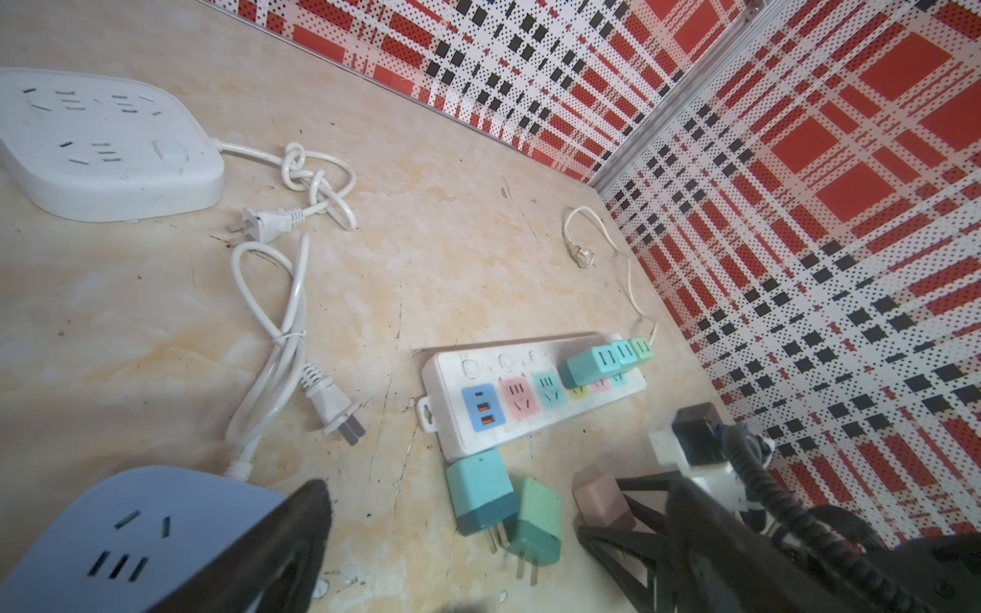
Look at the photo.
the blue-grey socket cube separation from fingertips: 6.3 inches
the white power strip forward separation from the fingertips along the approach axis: 4.8 inches
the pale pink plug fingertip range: 10.1 inches
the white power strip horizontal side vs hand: Left
